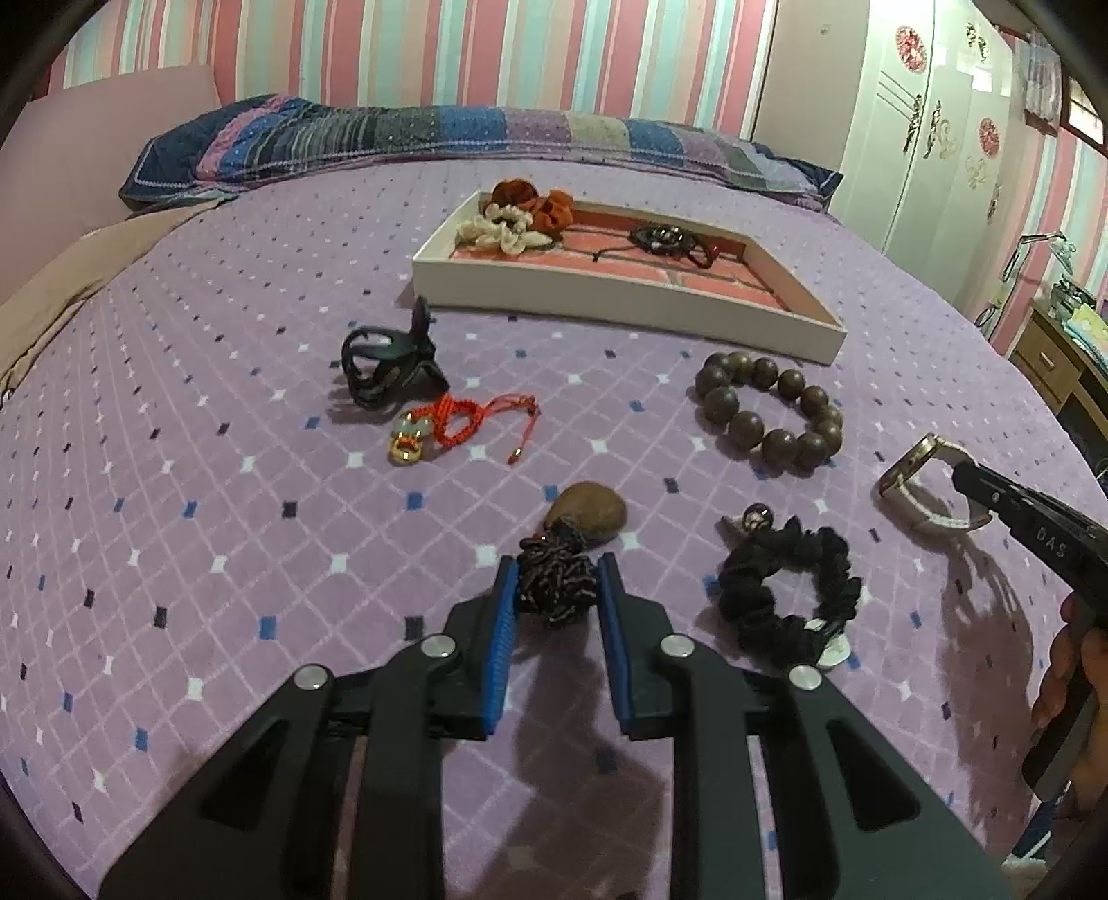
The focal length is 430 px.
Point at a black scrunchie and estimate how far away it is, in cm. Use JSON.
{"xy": [790, 589], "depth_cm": 14.7}
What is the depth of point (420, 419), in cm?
18.4
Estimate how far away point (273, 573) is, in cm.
12.6
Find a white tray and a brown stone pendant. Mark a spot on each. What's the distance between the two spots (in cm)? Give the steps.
White tray: at (624, 298), depth ≈ 26.9 cm
Brown stone pendant: at (589, 511), depth ≈ 15.2 cm
Offset in the image plane ≈ 12.8 cm
Depth offset = 26.9 − 15.2 = 11.7 cm
Total distance = √(offset in the image plane² + depth offset²) = √(12.8² + 11.7²) = 17.3 cm
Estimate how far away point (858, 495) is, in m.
0.189
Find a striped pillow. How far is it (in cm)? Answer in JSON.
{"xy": [451, 132], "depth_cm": 79.1}
